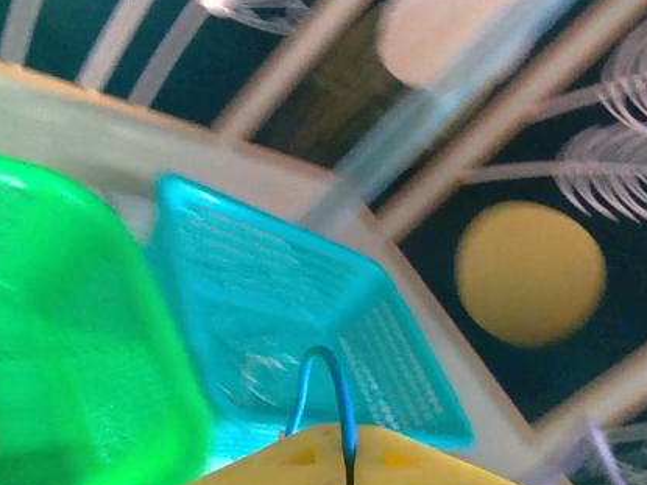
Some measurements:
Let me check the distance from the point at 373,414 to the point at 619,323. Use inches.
The direct distance between the point at 373,414 and the point at 619,323 works out to 12.0 in.

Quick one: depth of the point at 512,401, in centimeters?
The camera is separated from the point at 512,401 by 77.0 cm.

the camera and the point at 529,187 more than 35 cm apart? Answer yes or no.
yes

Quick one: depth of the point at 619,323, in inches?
The point at 619,323 is at a depth of 28.0 in.

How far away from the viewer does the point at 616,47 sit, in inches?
From where the picture was taken, the point at 616,47 is about 28.9 in away.

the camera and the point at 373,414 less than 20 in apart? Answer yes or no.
no

